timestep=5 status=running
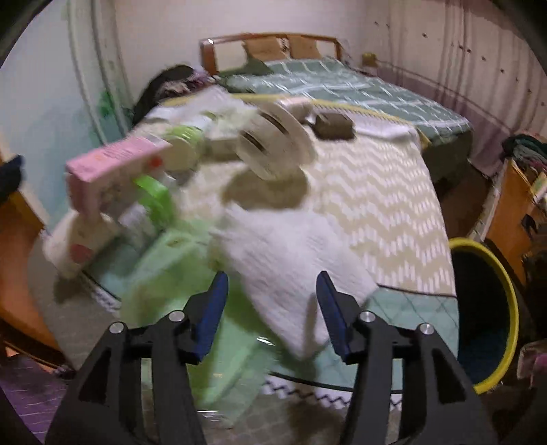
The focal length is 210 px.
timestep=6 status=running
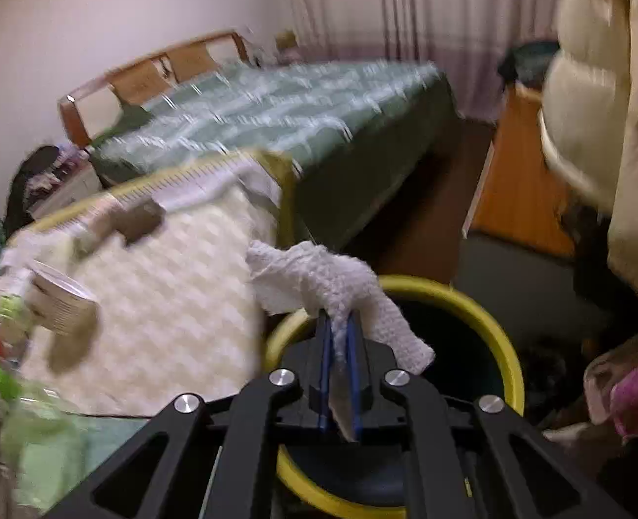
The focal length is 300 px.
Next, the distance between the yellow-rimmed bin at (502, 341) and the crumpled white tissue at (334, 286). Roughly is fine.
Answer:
21cm
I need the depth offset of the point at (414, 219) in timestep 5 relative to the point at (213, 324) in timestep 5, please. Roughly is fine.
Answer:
11cm
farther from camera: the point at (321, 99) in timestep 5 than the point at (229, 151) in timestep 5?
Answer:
yes
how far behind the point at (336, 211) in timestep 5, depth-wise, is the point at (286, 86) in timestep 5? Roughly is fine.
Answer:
97cm
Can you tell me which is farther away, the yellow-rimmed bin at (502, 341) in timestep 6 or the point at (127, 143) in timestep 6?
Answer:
the point at (127, 143) in timestep 6
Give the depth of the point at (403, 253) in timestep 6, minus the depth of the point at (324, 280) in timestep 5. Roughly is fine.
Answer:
124cm
